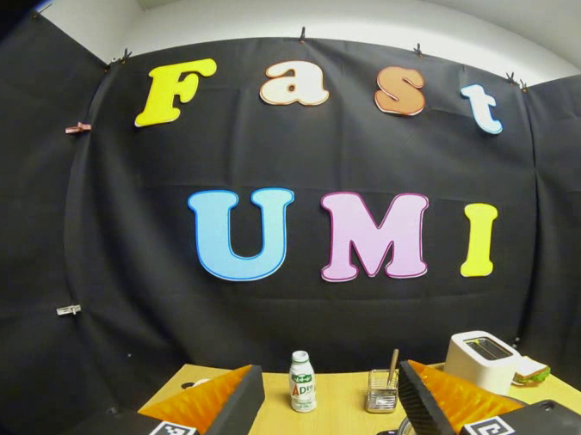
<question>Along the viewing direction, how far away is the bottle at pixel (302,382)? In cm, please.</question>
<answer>51.9</answer>
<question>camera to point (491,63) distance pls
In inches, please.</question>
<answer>35.6</answer>
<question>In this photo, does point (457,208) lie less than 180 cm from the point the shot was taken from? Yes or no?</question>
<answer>Yes</answer>
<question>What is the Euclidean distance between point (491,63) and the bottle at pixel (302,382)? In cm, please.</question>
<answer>170.3</answer>
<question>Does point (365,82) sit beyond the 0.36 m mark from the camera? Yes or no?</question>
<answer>Yes</answer>
